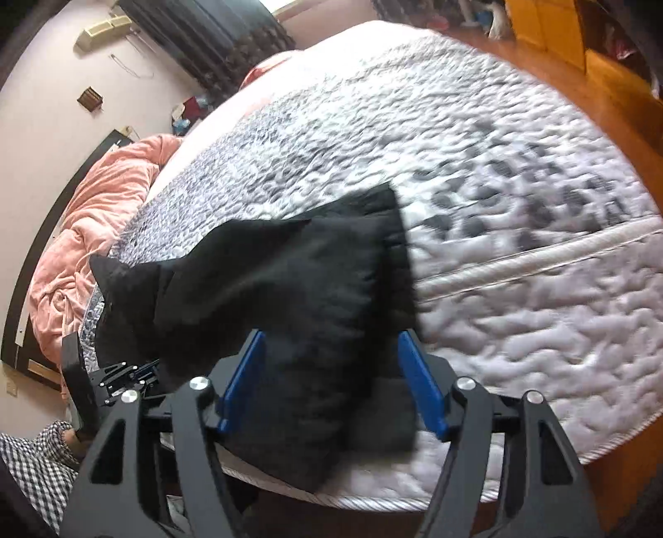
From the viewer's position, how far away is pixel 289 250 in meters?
0.196

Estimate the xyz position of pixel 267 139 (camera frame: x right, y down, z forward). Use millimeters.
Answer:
(-123, -256, 427)

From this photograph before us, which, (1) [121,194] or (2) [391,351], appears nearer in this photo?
(2) [391,351]

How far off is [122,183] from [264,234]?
1364 millimetres

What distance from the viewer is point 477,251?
154mm

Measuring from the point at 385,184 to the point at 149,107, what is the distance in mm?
2938

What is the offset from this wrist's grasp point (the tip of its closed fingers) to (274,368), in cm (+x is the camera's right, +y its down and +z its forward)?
(-3.8, 2.6, 2.7)

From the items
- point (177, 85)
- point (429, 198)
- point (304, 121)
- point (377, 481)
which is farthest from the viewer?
point (177, 85)

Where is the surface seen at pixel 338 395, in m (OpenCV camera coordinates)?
(0.004, 0.075, 0.145)

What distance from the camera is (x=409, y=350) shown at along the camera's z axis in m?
0.099

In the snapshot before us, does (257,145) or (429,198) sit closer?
(429,198)

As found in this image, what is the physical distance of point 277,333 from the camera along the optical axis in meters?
0.171

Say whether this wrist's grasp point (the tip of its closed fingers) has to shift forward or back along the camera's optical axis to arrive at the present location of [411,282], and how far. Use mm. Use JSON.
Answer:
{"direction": "forward", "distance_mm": 40}

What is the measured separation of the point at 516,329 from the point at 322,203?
207 mm

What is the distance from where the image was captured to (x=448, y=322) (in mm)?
145

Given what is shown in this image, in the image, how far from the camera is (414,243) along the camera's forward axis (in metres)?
0.182

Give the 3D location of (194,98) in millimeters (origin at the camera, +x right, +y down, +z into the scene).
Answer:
(-1419, -1808, 1885)

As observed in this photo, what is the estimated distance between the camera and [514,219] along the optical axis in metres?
0.148

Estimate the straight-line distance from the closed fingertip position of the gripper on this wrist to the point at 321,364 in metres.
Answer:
0.031

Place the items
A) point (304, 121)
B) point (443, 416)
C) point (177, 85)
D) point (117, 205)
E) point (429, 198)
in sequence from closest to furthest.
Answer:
point (443, 416), point (429, 198), point (304, 121), point (117, 205), point (177, 85)

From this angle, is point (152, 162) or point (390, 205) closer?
point (390, 205)

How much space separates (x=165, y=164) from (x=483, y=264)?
1.700 metres

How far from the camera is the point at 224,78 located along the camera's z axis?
7.256ft

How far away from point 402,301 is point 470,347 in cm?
5.6

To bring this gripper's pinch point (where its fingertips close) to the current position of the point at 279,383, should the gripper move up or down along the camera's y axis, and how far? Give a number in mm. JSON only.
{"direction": "down", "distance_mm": 34}

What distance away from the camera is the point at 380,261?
17.6cm

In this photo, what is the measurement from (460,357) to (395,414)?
0.170ft
